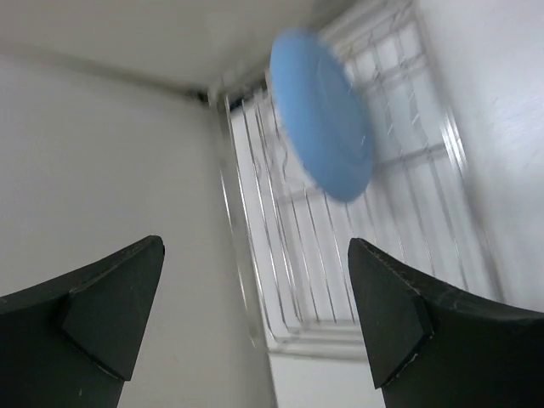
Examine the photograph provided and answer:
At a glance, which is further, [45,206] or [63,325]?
[45,206]

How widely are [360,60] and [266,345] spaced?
500mm

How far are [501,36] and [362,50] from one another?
16.4 cm

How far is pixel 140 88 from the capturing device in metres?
0.577

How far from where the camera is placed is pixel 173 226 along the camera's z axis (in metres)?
0.571

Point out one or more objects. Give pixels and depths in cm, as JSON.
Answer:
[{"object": "light blue plate", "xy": [323, 115], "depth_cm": 30.3}, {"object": "rack", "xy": [340, 246], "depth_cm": 49.2}]

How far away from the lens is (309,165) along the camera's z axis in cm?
30.2

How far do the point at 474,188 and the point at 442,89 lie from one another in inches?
4.82

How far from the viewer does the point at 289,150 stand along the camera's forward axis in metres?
0.558

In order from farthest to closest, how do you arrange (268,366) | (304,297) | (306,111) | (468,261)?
(268,366)
(304,297)
(468,261)
(306,111)

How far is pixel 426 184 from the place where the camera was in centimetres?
40.6

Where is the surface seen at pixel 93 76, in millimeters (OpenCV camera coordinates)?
(-270, -205, 519)

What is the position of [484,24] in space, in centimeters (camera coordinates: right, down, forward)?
(23.9, -20.1, 36.2)

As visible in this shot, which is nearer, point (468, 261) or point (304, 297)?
point (468, 261)

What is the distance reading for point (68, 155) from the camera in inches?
18.55

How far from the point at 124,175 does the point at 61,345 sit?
488 mm

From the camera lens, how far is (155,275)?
143mm

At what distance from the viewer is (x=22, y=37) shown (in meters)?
0.426
